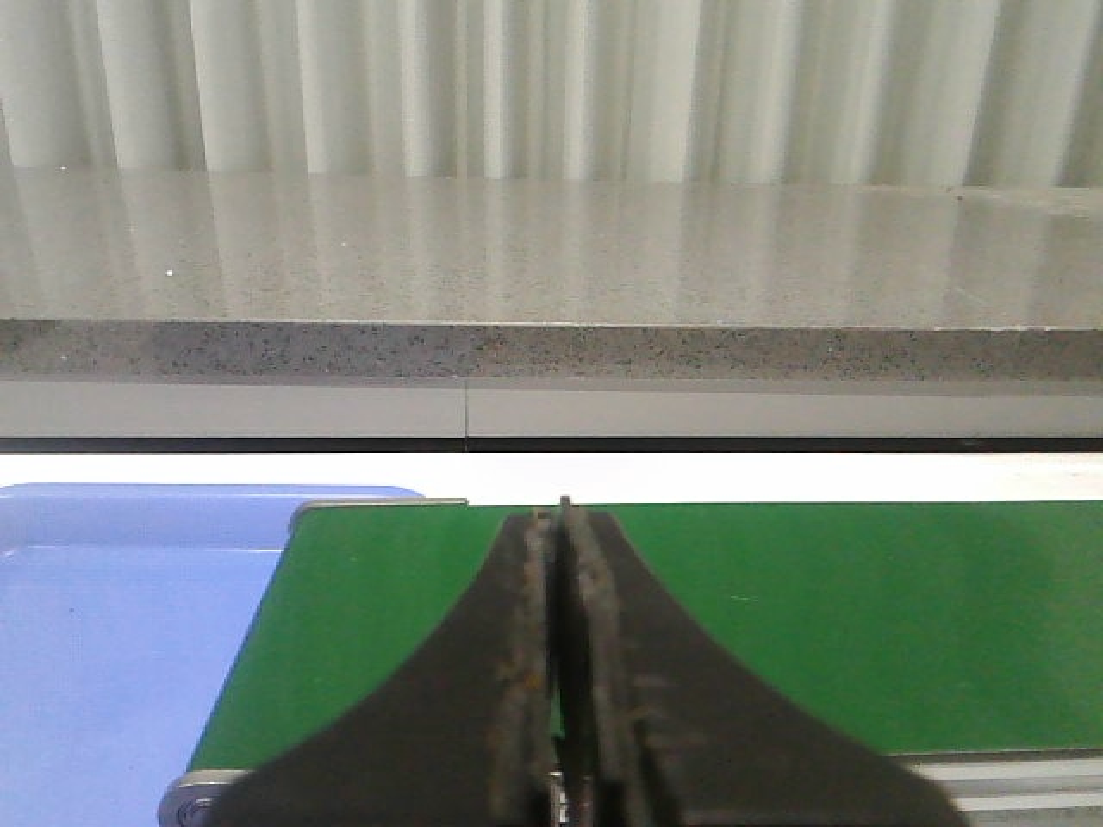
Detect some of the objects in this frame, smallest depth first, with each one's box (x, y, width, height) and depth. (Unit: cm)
- green board: [190, 501, 913, 269], 31.8 cm
- blue plastic panel: [0, 486, 417, 341], 42.3 cm

